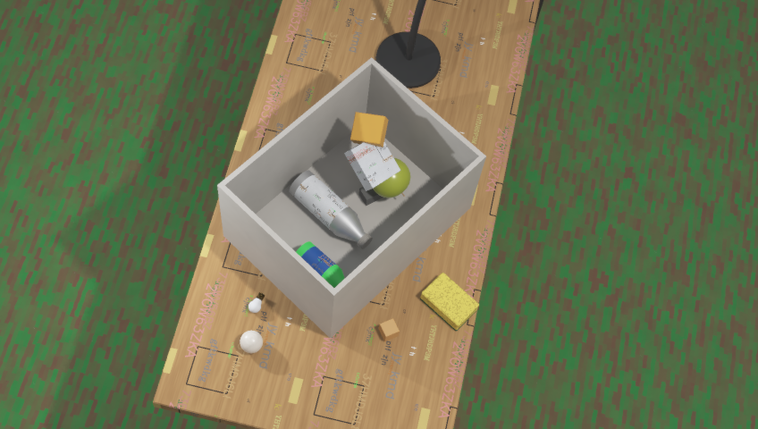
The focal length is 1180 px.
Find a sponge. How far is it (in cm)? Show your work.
Pixel: (449, 301)
Edges: (430, 284), (468, 319)
Span in pixels = sqrt((468 - 430)^2 + (319 - 284)^2) = 52 px
Physical span ≈ 10.0 cm
Depth = focal length * physical span / span in pixels = 1180 * 10.0 / 52 = 226.9 cm
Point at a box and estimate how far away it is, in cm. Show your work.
Pixel: (372, 164)
Edges: (362, 143), (383, 180)
Span in pixels = sqrt((383 - 362)^2 + (180 - 143)^2) = 43 px
Physical span ≈ 8.2 cm
Depth = focal length * physical span / span in pixels = 1180 * 8.2 / 43 = 225.0 cm
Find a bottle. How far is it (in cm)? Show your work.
Pixel: (329, 208)
Edges: (297, 179), (368, 244)
Span in pixels = sqrt((368 - 297)^2 + (244 - 179)^2) = 96 px
Physical span ≈ 19.3 cm
Depth = focal length * physical span / span in pixels = 1180 * 19.3 / 96 = 237.2 cm
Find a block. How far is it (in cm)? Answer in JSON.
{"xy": [389, 330], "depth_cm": 223.7}
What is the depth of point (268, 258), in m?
2.202
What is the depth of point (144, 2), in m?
3.281
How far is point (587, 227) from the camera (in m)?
3.068
